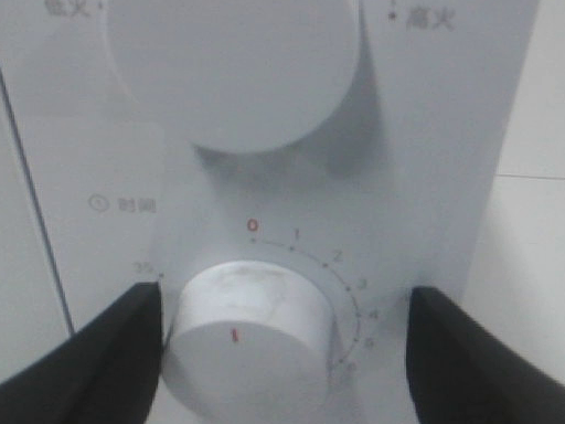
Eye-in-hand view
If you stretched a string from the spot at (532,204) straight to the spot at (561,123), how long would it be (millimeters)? about 101 mm
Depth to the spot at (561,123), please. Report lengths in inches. about 16.5 in
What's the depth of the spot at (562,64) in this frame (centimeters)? about 47.1 cm
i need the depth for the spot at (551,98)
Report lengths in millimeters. about 441 mm
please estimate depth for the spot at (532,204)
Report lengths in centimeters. about 36.0 cm
